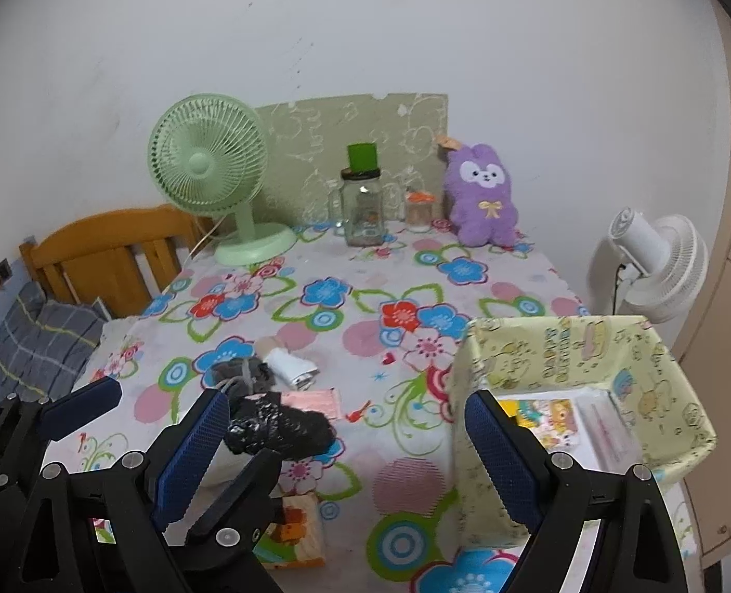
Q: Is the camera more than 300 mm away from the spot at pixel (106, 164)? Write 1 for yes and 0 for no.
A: 1
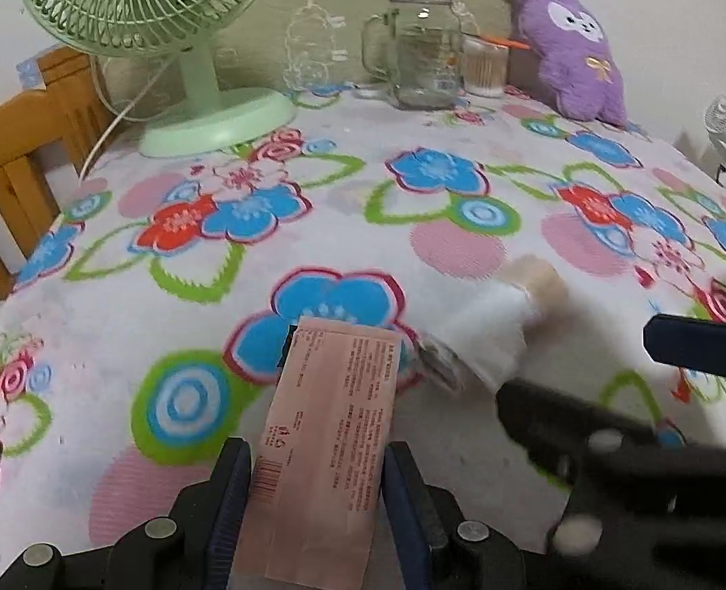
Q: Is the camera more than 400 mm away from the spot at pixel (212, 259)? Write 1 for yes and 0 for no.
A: 0
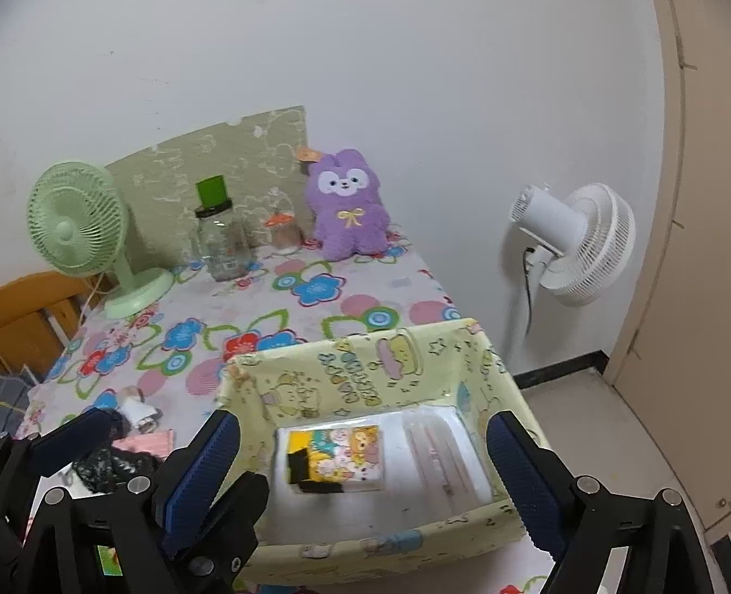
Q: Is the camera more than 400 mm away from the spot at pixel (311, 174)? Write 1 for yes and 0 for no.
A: 1
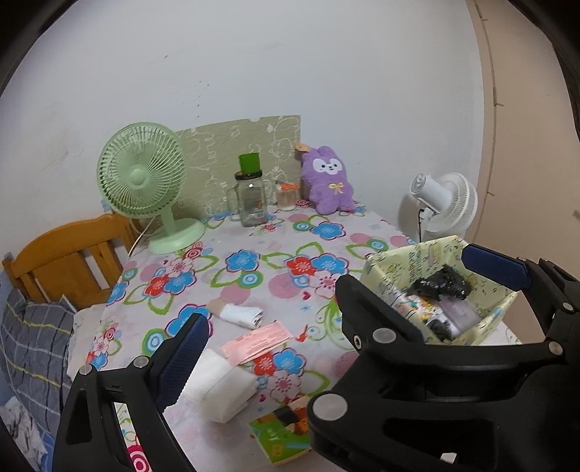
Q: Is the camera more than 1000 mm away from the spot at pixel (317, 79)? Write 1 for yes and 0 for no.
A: 0
